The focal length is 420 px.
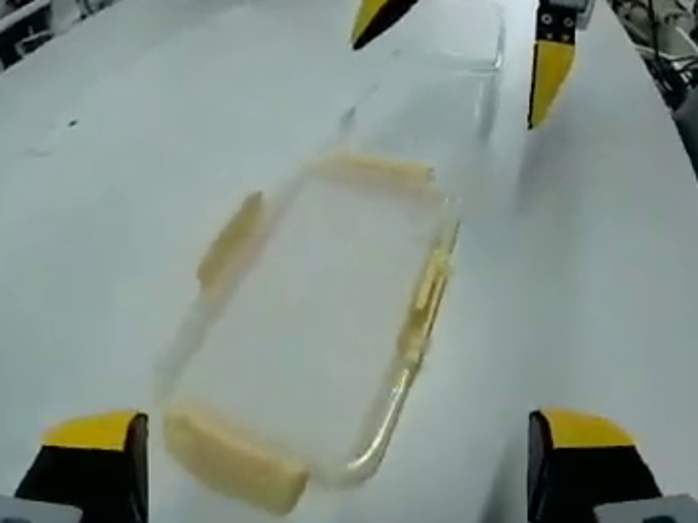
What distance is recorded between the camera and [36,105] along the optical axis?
0.437 m

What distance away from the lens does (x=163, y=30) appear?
0.546 meters

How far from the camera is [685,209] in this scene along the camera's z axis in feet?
0.706

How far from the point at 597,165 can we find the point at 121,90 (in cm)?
48.2

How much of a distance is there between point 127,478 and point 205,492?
0.083m

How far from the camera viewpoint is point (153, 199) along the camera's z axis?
266 millimetres

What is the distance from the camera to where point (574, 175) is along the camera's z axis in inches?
9.61

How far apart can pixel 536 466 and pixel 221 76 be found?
42.1cm

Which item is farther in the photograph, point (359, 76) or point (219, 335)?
point (359, 76)

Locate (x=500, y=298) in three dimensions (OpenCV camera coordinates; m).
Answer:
(0.073, 0.019, 0.193)

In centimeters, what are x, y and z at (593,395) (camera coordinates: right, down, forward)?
(10.5, 6.1, 15.4)

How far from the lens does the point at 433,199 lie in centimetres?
23.9

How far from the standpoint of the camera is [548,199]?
0.232m

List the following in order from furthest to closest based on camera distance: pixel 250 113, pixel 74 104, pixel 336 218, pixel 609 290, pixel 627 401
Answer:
1. pixel 74 104
2. pixel 250 113
3. pixel 336 218
4. pixel 609 290
5. pixel 627 401

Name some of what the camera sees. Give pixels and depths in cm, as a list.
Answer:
- long white table (30, 238): 25.4 cm

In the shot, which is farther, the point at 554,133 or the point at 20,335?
the point at 554,133

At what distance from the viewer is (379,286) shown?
204 millimetres

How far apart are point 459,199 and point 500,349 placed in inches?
3.89
